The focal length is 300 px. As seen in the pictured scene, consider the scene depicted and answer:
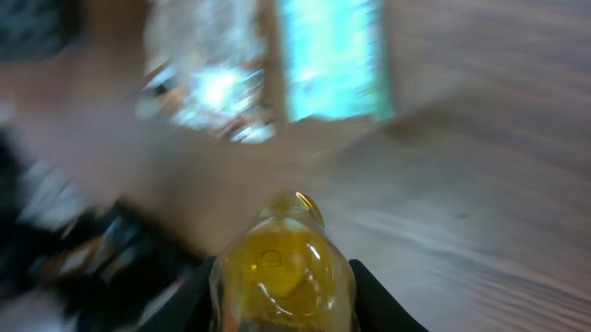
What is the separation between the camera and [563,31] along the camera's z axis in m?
0.168

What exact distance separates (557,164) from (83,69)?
0.574 m

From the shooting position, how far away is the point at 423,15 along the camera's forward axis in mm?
201

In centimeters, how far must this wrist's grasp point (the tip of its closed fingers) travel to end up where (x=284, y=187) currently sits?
22.0

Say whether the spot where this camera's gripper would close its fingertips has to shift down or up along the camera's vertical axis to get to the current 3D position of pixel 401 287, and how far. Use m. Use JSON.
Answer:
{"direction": "down", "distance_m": 0.080}

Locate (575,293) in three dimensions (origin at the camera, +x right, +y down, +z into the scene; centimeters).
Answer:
(19.6, 9.0, 20.6)

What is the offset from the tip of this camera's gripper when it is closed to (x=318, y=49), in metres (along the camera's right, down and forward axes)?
(0.019, -0.120, 0.125)

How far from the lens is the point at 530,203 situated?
0.666 feet

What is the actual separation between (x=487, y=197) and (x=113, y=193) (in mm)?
562

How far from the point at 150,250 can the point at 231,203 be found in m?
0.159

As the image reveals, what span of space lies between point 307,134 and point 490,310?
0.212 m

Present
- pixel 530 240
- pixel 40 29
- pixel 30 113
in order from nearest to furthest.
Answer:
pixel 530 240 < pixel 40 29 < pixel 30 113

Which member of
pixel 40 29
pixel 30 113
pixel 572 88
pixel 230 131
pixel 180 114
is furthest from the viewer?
pixel 30 113

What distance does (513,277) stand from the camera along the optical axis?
223 millimetres

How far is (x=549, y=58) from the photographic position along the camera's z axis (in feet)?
0.573

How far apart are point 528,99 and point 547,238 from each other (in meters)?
0.098

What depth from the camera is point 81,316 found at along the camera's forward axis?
32.8 cm

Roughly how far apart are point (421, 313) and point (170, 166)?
347 millimetres

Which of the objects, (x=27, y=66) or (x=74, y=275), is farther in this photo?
(x=27, y=66)

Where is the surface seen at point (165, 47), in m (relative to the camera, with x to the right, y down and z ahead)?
(-0.129, -0.119, 0.302)

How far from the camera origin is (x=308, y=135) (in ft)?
0.913

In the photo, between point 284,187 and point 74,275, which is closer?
point 284,187

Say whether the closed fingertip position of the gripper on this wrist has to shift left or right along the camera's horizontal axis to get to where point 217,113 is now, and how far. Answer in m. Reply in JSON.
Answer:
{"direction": "left", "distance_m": 0.077}

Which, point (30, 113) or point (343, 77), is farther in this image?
point (30, 113)

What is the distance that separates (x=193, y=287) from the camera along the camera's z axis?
75mm

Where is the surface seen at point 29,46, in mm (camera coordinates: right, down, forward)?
(-328, -146, 368)

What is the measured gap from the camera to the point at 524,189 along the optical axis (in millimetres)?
202
